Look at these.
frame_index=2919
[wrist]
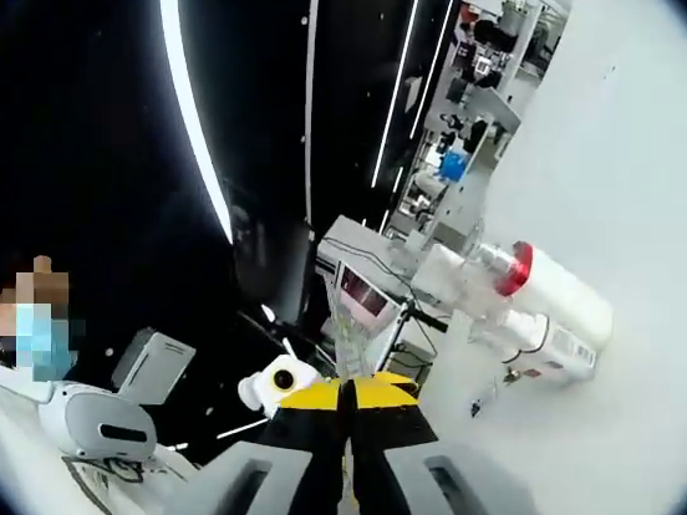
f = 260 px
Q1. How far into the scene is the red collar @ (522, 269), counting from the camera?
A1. I'd estimate 0.5 ft.

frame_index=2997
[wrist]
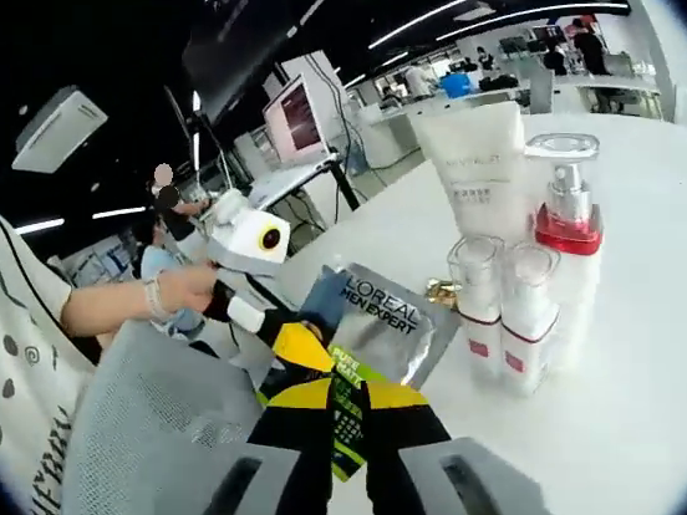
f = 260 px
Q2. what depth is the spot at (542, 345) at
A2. The depth is 0.3 ft.

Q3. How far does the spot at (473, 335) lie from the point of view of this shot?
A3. I'd say 0.5 ft.

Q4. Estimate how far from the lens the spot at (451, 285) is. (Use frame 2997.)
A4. 0.9 ft.

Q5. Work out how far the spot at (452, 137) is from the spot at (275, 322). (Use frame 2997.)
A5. 0.6 ft or so.

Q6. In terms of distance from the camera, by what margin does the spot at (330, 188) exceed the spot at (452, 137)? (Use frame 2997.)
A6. Estimated 6.4 ft.

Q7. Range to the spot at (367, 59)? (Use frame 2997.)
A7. Somewhere near 14.1 ft.

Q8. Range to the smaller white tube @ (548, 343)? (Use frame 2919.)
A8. Somewhere near 0.5 ft.

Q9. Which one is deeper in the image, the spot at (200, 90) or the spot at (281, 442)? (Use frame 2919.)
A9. Probably the spot at (200, 90).

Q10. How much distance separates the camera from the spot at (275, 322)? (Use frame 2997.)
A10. The camera is 0.6 ft from the spot at (275, 322).

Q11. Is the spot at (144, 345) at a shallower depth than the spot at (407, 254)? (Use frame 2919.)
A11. Yep.

